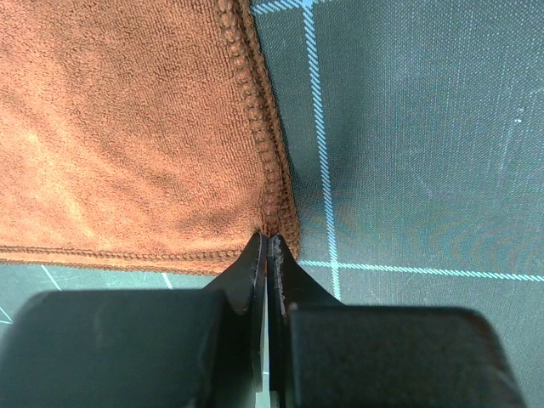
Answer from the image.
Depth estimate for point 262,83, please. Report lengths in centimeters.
approx. 11.6 cm
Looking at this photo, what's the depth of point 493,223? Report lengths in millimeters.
approx. 123 mm
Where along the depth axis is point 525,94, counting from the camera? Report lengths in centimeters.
approx. 9.8 cm
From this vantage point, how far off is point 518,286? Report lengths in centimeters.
approx. 13.5 cm
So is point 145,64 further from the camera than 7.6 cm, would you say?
yes
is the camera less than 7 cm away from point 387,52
no
